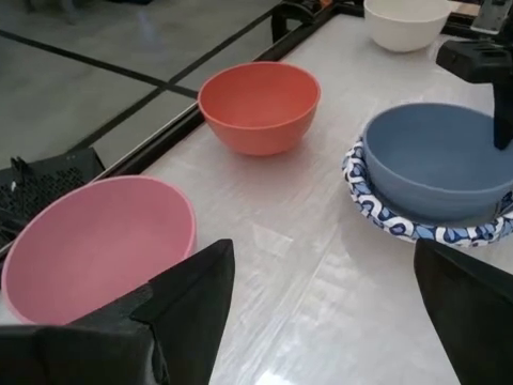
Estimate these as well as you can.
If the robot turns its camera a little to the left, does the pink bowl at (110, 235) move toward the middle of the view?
Yes
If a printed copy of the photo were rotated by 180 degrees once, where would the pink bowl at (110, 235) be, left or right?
Right
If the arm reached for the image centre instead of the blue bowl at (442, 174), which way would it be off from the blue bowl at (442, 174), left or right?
Left
